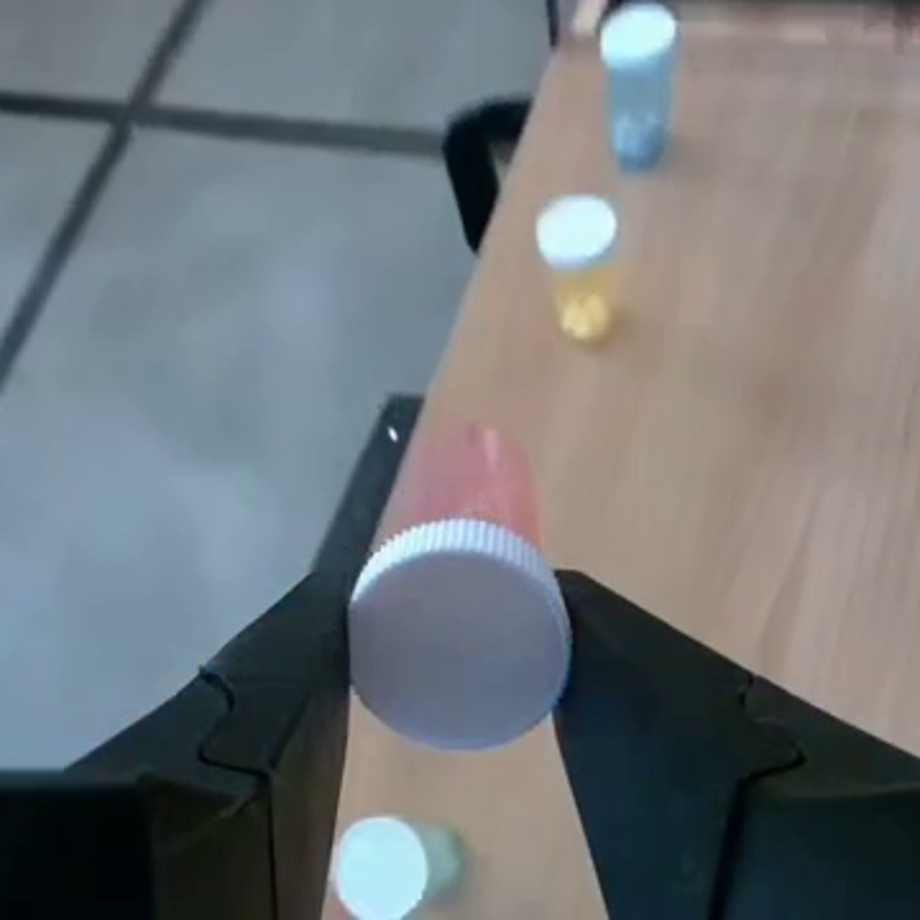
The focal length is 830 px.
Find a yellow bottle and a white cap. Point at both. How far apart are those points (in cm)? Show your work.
Yellow bottle: pixel (576, 228), depth ≈ 27.5 cm
White cap: pixel (458, 614), depth ≈ 9.0 cm
Gap across the image ≈ 11.0 cm
Depth gap = 27.5 − 9.0 = 18.5 cm
Distance = √(gap across the image² + depth gap²) = √(11.0² + 18.5²) = 21.5 cm
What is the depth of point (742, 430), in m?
0.293
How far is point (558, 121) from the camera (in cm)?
36.2
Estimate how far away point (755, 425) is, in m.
0.292
